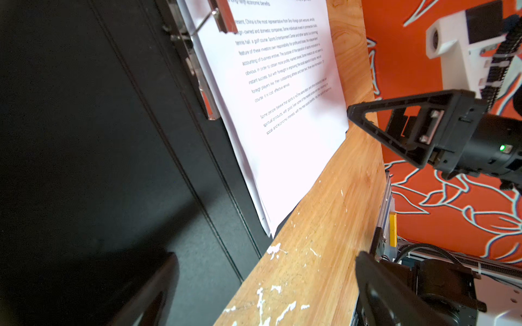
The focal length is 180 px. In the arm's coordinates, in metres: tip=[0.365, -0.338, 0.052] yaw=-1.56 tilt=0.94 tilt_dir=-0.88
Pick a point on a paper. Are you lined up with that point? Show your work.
Paper: at (270, 70)
Going straight down, the gripper lands at: (222, 243)
Error right in the picture ≈ 0.044 m
Error up in the picture ≈ 0.124 m
Picture right, in the arm's axes = (cos(yaw), sin(yaw)) = (cos(-1.56), sin(-1.56)) = (0.011, -1.000)
Picture up, in the arm's axes = (-sin(yaw), cos(yaw)) = (1.000, 0.011)
Move = error right × picture right + error up × picture up = 0.044 × (0.011, -1.000) + 0.124 × (1.000, 0.011) = (0.124, -0.043) m
Target = tip + move = (0.365, -0.338) + (0.124, -0.043) = (0.489, -0.381) m
Distance to move = √(0.124² + (-0.043)²) = 0.131 m
Lined up (within 0.02 m)? 0.131 ≥ 0.02, so no
